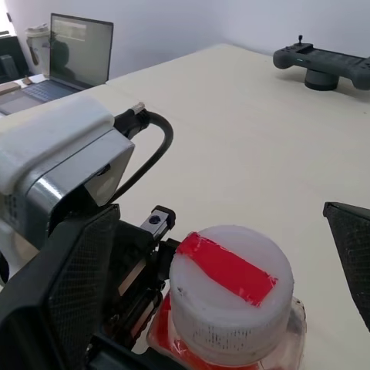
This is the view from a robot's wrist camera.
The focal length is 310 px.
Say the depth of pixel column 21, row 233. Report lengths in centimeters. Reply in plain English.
Seen from the camera, pixel column 21, row 233 lies at a depth of 11.4cm.
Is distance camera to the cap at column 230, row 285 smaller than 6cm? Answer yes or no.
no
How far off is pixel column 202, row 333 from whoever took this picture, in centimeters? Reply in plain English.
The estimated depth of pixel column 202, row 333 from the camera is 9.8cm.
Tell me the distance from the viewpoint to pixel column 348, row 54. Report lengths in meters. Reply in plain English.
Pixel column 348, row 54 lies at roughly 0.569m from the camera.
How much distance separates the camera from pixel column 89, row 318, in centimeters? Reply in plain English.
Measured from the camera, pixel column 89, row 318 is 7.4cm away.
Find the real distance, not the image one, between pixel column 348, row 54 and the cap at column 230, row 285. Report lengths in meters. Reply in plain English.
The actual distance between pixel column 348, row 54 and the cap at column 230, row 285 is close to 0.623m.
